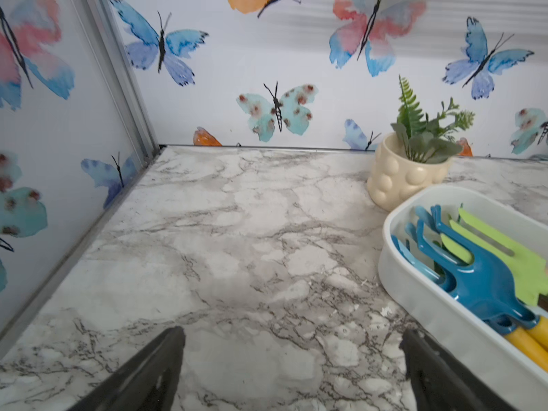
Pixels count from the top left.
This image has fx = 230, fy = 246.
what's the side-to-side gap from the fingers to the cream plant pot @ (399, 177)
Answer in centimeters.
=> 14.1 cm right
Please estimate how far the cream plant pot lies ahead of the gripper tips along its pointing axis. Answer in centimeters.
=> 22.6 cm
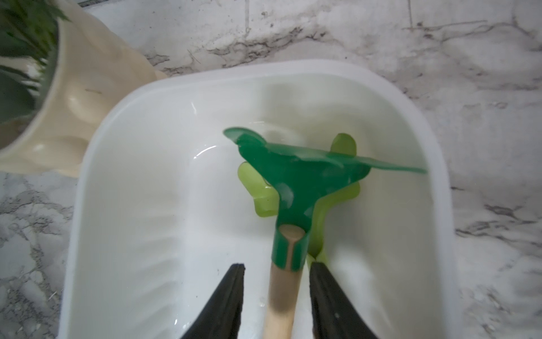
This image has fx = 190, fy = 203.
what's the side-to-side gap from the fingers to the brown handle
Answer in centimeters.
=> 0.6 cm right
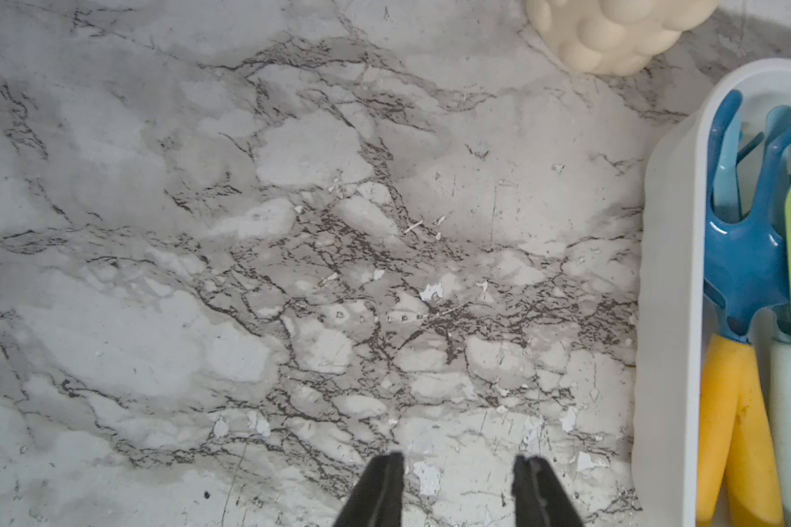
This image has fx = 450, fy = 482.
what's the side-to-side gap from the fingers to the cream plant pot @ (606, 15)
Answer in centimeters.
=> 7.1 cm right
